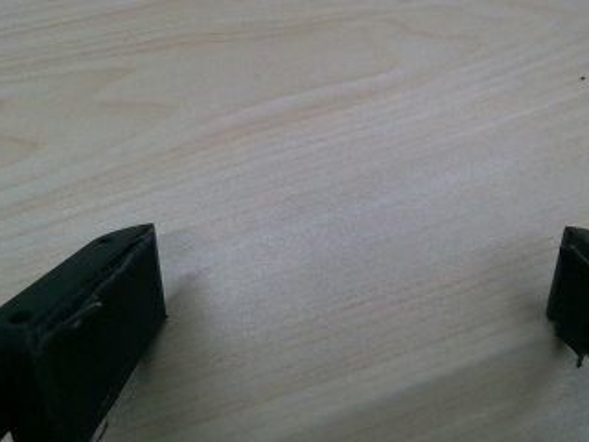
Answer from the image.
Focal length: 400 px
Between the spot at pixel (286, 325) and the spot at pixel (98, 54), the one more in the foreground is the spot at pixel (286, 325).
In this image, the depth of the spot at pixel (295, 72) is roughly 13.3 cm.
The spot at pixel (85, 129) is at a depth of 12.8 cm.
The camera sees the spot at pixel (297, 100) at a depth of 12.8 cm.
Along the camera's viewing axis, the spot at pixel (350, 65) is 13.3 cm out.
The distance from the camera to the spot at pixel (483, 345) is 9.4 cm.
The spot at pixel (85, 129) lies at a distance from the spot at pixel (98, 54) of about 3.3 cm.
